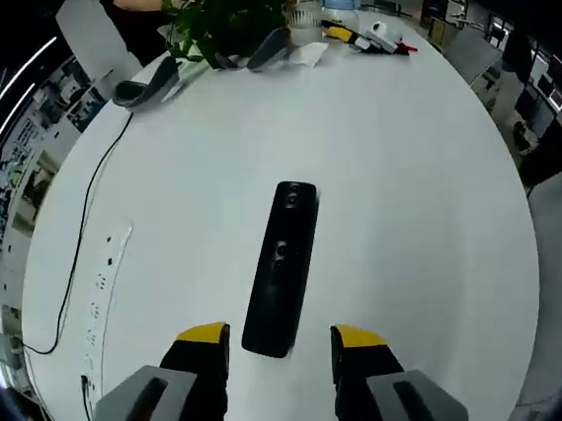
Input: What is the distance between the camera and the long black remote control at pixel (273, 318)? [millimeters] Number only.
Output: 143
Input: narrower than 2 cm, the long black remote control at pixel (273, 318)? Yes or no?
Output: no
